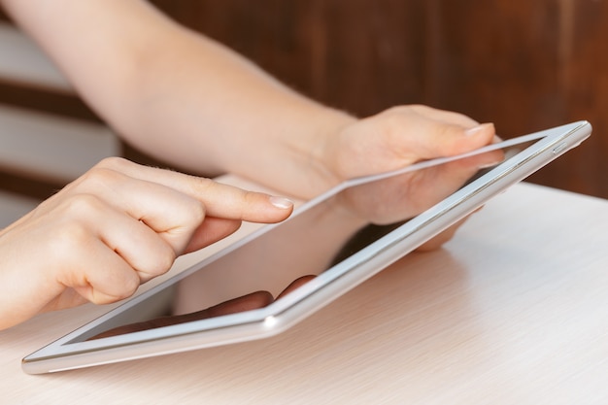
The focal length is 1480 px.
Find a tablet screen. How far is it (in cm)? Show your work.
Pixel: (303, 247)
Opposite edges: (74, 340), (524, 146)
Span in the image = sqrt((524 - 74)^2 + (340 - 146)^2) = 490 px
Real span ≈ 19.8 cm
Distance from the camera = focal length * real span / span in the image = 1480 * 19.8 / 490 = 59.8 cm
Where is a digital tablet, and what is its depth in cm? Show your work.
Pixel: (306, 257)
Opposite edges: (26, 370), (590, 125)
Span in the image = sqrt((590 - 26)^2 + (370 - 125)^2) = 615 px
Real span ≈ 23.7 cm
Distance from the camera = focal length * real span / span in the image = 1480 * 23.7 / 615 = 57.0 cm
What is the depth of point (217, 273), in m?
0.599
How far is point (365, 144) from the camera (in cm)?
71.2
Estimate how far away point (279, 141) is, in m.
0.765
